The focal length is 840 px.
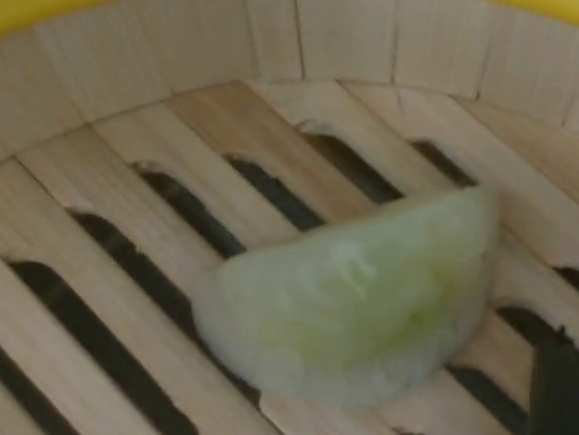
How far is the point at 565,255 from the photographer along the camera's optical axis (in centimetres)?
15.2

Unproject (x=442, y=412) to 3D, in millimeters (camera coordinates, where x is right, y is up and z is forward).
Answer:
(26, -33, 141)

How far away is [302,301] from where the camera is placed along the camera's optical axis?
0.133 metres

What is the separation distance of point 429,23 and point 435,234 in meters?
0.040

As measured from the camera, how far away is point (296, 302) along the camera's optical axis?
0.134 m

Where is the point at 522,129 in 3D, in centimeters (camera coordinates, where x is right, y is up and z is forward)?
(4.5, 1.7, 16.0)

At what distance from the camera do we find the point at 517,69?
151 mm

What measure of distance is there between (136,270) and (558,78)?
0.278 ft

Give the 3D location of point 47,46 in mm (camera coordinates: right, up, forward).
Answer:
(-39, 28, 145)

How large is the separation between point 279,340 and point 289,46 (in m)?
0.057

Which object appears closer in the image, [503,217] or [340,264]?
[340,264]

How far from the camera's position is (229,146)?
0.164 metres

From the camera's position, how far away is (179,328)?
0.496ft

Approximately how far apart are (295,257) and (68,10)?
2.12 inches

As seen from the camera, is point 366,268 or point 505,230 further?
point 505,230

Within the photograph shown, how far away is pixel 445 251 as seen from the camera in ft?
0.439

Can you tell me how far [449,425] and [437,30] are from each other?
0.069 m

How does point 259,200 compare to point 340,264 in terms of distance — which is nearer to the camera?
point 340,264

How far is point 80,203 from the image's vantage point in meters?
0.161

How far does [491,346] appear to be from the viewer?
5.73 inches

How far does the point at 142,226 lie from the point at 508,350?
7.0 cm
